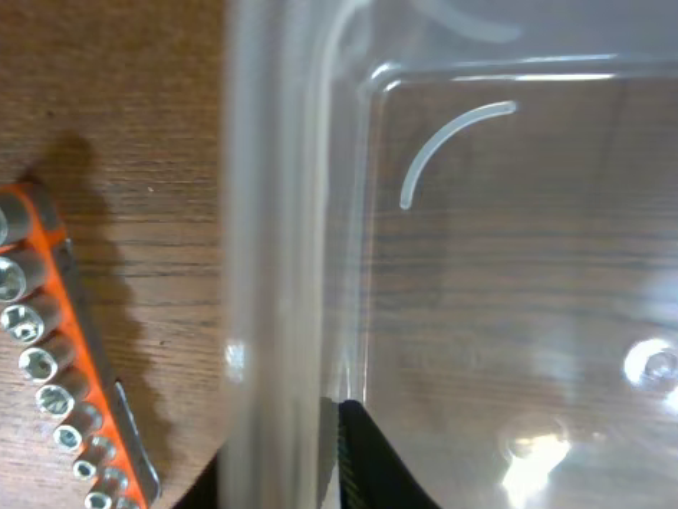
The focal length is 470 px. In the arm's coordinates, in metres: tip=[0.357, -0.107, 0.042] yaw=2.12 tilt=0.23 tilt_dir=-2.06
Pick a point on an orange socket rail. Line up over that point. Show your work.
Orange socket rail: pixel (52, 361)
Spot straight below the gripper: (327, 326)
Offset right in the image: about -0.080 m
Offset up in the image: about -0.008 m
Image right, in the arm's axes = (cos(yaw), sin(yaw)) = (cos(2.12), sin(2.12)) = (-0.522, 0.853)
Image up, in the arm's axes = (-sin(yaw), cos(yaw)) = (-0.853, -0.522)
Move = offset right * image right + offset up * image up = -0.080 * (-0.522, 0.853) + (-0.008) * (-0.853, -0.522) = (0.049, -0.064) m
Goal = tip + move = (0.357, -0.107) + (0.049, -0.064) = (0.406, -0.171) m
Length of the move = sqrt(0.049^2 + (-0.064)^2) = 0.081 m
Lined up to begin with (within 0.02 m)? 0.081 >= 0.02, so no
